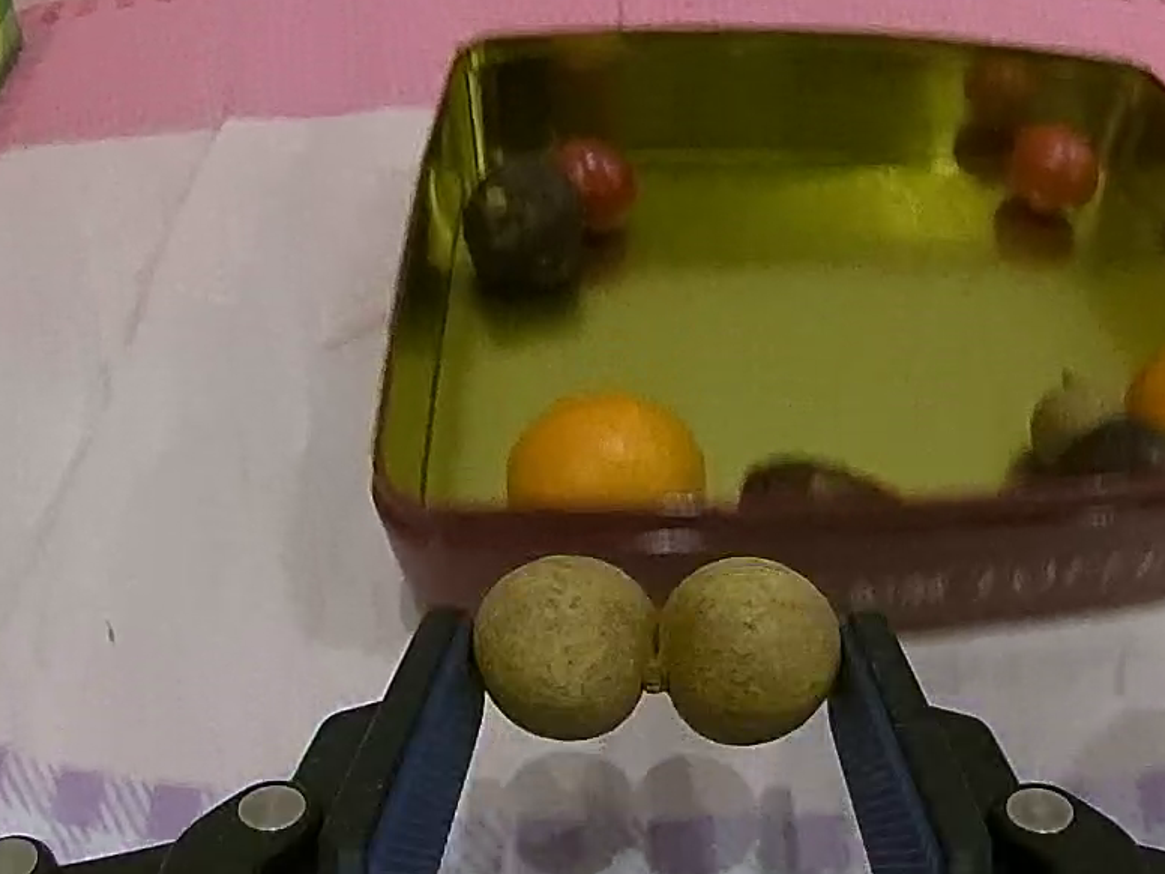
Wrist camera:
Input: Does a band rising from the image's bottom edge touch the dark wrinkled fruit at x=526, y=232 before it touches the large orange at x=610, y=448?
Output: no
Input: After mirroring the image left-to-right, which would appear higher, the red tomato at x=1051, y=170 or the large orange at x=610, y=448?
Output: the red tomato
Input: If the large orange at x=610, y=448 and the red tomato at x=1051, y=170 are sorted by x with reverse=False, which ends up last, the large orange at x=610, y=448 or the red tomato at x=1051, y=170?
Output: the red tomato
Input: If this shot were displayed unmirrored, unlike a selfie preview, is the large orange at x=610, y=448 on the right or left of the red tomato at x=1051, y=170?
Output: left
